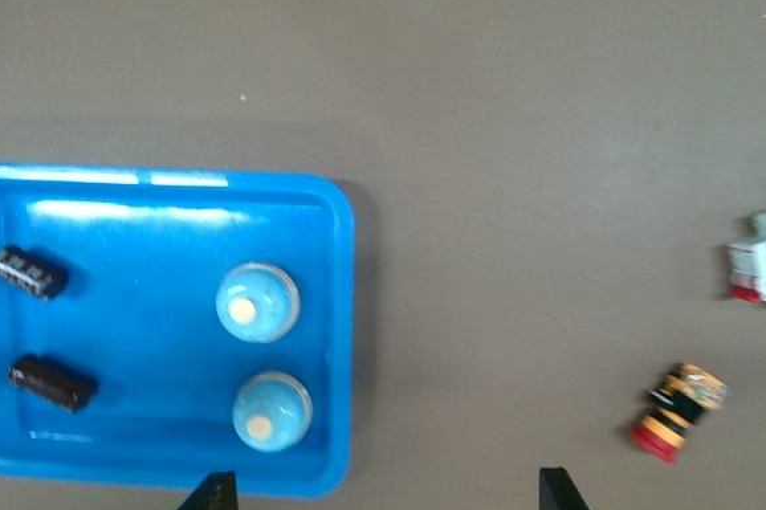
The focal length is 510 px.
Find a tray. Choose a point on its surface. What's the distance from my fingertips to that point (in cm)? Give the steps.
Where the fingertips would meet: pixel (388, 478), depth ≈ 16.4 cm
Tray: pixel (146, 240), depth ≈ 43.0 cm
Ahead = object depth − fingertip depth = 43.0 − 16.4 = 26.6 cm
Right of the fingertips ≈ -22.1 cm
Down from the fingertips ≈ -10.3 cm
Total distance = √(ahead² + right² + down²) = √(26.6² + (-22.1)² + (-10.3)²) = 36.1 cm
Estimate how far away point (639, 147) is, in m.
0.398
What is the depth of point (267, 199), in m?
0.410
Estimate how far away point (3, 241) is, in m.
0.436
